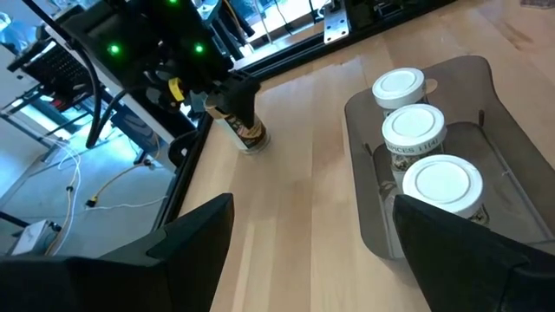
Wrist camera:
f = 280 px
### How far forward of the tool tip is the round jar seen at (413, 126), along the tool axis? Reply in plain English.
Roughly 112 mm.

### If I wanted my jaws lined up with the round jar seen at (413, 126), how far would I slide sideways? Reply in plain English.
That's 91 mm to the right.

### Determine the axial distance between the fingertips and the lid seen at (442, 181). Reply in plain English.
Roughly 64 mm.

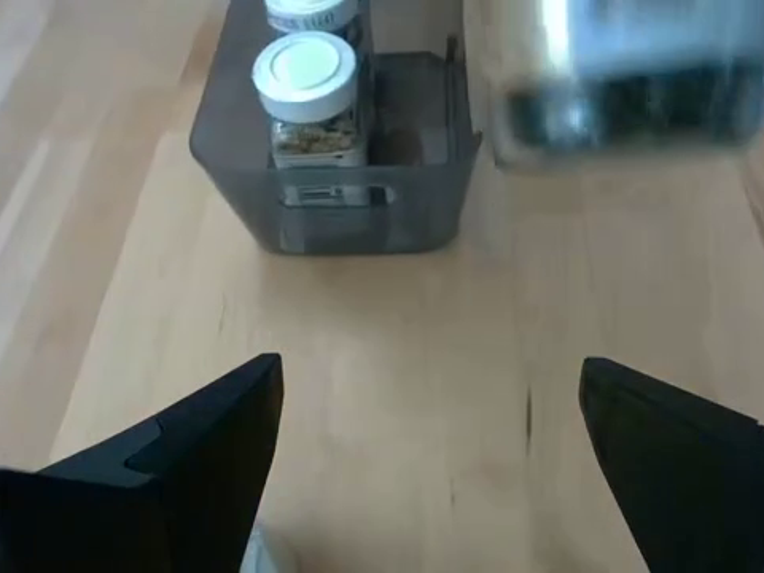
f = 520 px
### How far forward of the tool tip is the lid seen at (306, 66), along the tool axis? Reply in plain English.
Roughly 140 mm.

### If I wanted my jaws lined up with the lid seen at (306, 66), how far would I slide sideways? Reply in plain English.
That's 39 mm to the left.

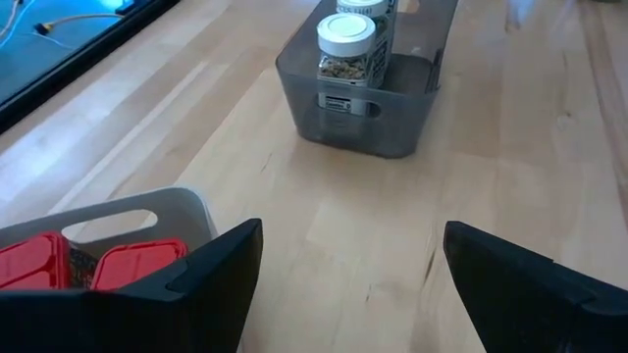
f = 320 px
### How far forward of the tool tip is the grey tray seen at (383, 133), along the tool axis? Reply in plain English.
Roughly 178 mm.

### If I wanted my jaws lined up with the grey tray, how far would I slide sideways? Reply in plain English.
That's 47 mm to the right.

